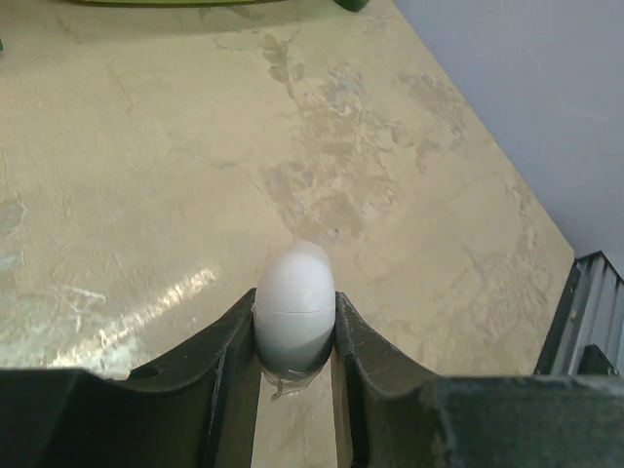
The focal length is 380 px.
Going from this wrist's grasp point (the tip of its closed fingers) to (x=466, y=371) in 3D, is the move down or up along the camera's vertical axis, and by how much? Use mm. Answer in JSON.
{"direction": "down", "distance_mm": 90}

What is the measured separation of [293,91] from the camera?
0.344 metres

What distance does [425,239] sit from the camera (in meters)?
0.361

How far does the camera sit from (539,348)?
1.287 feet

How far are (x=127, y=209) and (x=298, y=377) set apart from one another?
0.543 ft

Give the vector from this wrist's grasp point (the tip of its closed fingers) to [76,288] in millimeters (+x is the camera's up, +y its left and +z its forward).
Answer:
(-2, 115, 44)

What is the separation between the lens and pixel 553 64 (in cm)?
49.7

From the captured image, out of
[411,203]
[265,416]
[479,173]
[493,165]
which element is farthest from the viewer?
[493,165]

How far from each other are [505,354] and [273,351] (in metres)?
0.327

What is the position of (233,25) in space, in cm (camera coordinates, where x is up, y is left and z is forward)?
(18.8, 7.5, 33.6)

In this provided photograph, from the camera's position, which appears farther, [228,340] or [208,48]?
[208,48]

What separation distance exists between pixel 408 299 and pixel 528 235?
0.257 meters

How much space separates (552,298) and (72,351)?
0.477 metres

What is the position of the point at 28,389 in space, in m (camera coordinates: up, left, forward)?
(-0.013, 0.025, 0.033)

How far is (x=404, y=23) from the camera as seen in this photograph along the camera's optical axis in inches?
20.96

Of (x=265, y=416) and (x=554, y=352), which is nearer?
(x=265, y=416)

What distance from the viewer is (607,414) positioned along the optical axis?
0.032 metres

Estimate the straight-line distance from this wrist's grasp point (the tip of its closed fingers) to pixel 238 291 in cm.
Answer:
10.0

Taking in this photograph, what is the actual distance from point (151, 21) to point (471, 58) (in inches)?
17.75

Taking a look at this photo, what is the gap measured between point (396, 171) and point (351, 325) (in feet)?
0.974

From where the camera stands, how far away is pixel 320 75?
375mm

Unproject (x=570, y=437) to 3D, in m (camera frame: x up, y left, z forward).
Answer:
(-0.016, -0.021, 0.031)

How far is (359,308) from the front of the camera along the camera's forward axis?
285 mm

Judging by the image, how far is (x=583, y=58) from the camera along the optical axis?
1.562 ft

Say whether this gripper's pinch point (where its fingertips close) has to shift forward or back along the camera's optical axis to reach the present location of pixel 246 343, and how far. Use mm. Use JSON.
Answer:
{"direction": "back", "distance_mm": 49}

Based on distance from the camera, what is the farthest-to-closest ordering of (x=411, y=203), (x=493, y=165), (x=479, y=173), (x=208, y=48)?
(x=493, y=165) > (x=479, y=173) > (x=411, y=203) > (x=208, y=48)
